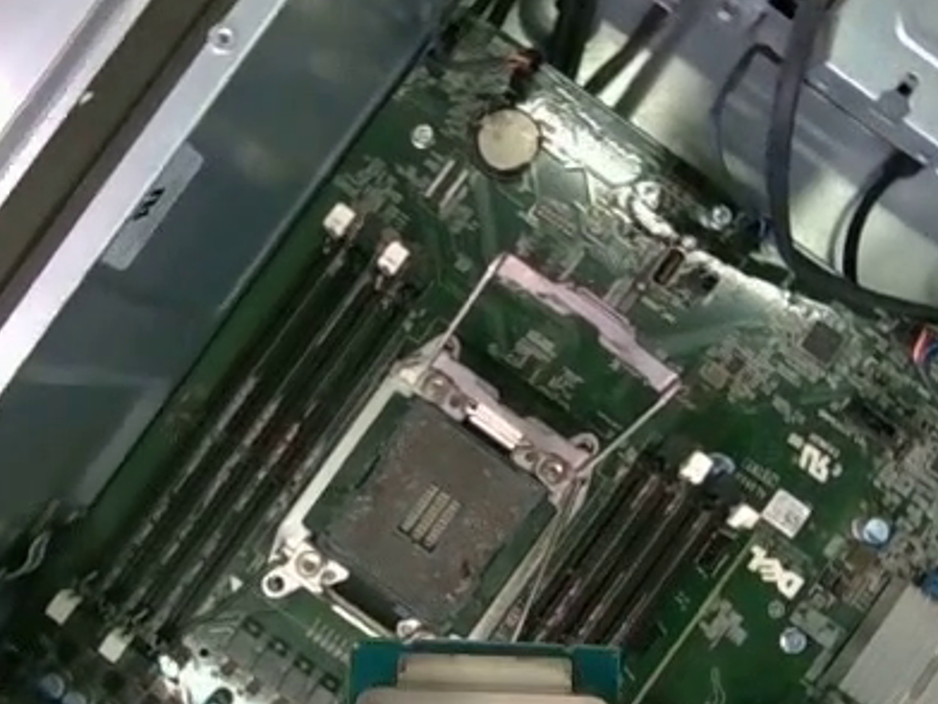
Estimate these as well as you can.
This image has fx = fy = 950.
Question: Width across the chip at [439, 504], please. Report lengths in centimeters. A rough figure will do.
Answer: 5 cm.

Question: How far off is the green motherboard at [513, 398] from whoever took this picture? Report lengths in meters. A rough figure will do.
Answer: 0.31 m.

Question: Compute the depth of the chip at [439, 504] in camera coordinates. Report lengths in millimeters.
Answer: 308 mm.

